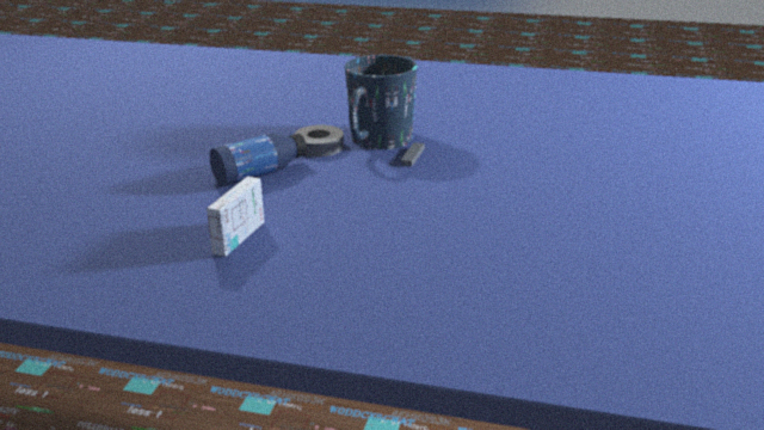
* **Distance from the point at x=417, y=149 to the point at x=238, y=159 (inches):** 9.4
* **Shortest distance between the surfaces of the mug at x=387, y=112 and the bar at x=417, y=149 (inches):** 0.5
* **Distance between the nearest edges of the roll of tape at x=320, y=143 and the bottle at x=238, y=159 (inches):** 0.5
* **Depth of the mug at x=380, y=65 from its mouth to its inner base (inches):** 3.8
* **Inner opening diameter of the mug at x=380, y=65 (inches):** 3.5
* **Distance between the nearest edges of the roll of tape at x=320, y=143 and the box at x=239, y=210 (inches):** 7.2
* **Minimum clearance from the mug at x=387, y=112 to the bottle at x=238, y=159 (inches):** 2.4
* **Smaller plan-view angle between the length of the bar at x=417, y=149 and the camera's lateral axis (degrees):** 72
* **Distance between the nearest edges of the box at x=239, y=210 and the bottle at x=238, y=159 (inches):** 3.3
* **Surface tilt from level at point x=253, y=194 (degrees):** 89
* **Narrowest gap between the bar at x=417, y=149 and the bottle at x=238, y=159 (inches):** 4.7
